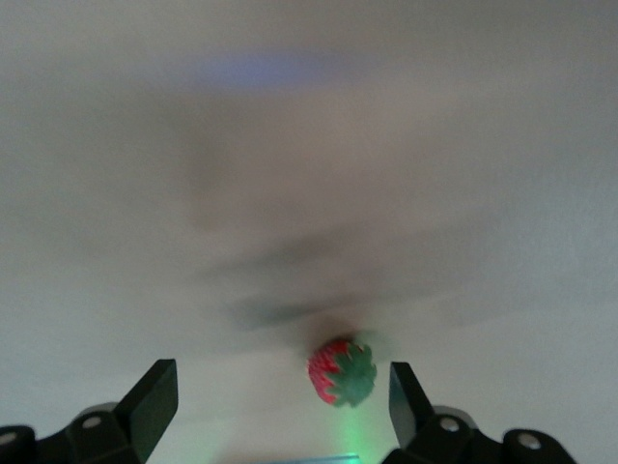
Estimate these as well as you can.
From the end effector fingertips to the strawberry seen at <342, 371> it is three centimetres.
